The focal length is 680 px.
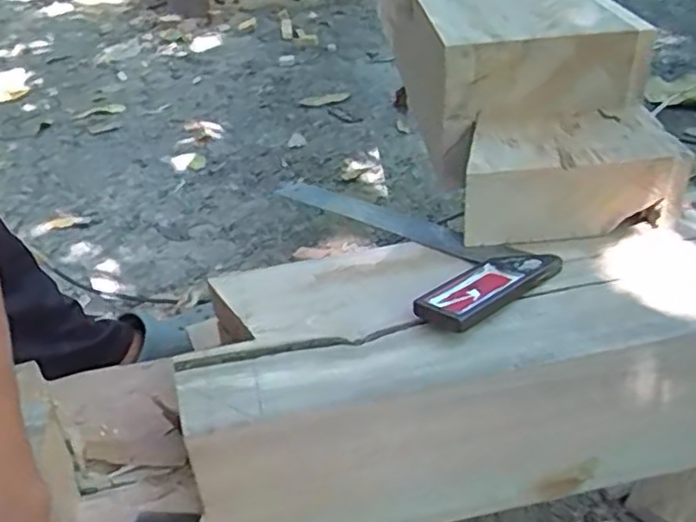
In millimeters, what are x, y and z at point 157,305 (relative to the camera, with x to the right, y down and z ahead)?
(-285, 67, 1009)

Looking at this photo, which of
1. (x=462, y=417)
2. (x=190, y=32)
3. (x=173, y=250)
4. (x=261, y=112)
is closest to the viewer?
(x=462, y=417)

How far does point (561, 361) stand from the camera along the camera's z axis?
0.417 metres

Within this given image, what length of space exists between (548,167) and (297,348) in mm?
230

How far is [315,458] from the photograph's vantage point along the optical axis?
0.412 metres

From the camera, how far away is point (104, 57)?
201.7 centimetres

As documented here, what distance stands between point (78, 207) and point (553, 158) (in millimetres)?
992

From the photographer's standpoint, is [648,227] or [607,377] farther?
[648,227]

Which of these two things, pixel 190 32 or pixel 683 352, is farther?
pixel 190 32

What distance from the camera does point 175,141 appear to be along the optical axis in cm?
149.5

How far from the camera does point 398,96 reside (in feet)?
5.351

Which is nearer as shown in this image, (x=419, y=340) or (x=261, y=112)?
(x=419, y=340)

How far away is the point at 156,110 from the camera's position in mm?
1673

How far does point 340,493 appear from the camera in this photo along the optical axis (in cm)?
42.9

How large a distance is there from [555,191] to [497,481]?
215 mm

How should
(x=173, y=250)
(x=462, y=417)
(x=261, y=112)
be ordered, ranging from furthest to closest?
(x=261, y=112) > (x=173, y=250) > (x=462, y=417)

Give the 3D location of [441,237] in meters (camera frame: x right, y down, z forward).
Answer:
(0.076, -0.019, 0.551)

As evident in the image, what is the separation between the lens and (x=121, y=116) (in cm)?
161.8

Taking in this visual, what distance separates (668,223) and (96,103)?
1520mm

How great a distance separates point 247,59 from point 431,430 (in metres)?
1.742

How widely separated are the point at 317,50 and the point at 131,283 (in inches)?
46.08

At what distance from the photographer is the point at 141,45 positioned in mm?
2117

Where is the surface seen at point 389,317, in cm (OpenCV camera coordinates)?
(2.8, 3.8, 46.2)
